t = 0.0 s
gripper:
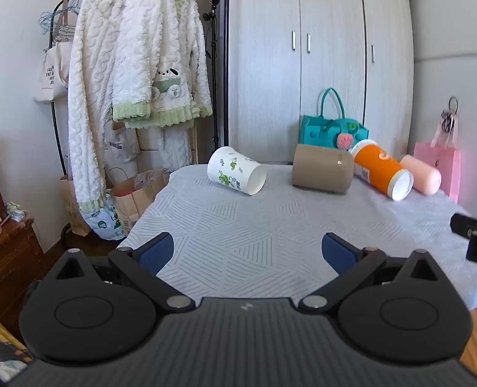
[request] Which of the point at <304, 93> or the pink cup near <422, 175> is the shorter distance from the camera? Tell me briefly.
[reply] The pink cup near <422, 175> is closest.
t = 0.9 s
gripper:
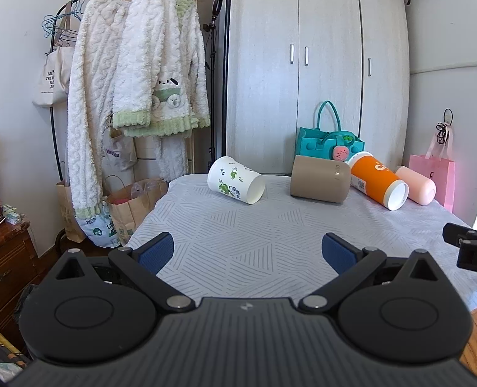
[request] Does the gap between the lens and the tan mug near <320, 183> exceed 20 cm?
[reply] yes
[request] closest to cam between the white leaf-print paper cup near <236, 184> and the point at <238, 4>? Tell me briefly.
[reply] the white leaf-print paper cup near <236, 184>
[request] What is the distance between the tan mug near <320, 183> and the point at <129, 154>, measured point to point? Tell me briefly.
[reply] Approximately 110.6 cm.
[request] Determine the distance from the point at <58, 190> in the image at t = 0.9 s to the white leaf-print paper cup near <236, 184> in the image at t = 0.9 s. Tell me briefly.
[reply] 114.2 cm or so.
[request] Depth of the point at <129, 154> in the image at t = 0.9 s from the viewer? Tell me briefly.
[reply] It's 116.5 cm away.
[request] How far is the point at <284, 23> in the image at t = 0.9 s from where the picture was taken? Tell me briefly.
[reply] I'd estimate 84.6 cm.
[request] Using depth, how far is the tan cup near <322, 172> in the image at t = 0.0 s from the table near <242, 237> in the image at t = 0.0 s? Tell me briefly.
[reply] approx 17.9 cm
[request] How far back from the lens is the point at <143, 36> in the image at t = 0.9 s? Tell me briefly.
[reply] The camera is 51.8 cm from the point at <143, 36> in the image at t = 0.9 s.
